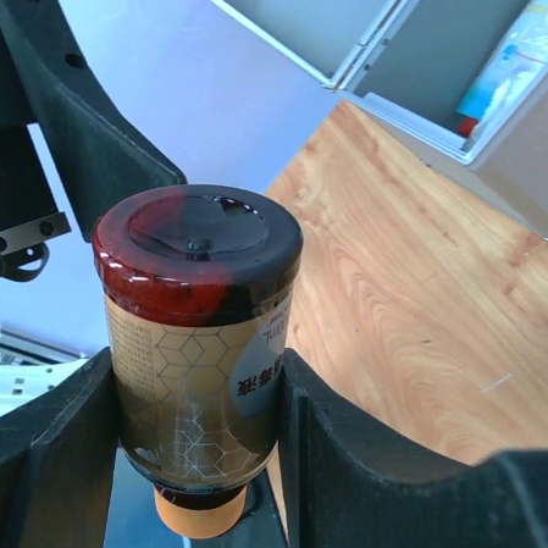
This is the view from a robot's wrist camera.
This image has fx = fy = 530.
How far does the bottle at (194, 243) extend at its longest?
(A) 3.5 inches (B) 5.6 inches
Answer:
A
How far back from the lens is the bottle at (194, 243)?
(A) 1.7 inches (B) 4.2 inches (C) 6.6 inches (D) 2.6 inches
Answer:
B
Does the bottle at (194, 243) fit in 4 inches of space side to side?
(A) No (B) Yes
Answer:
B
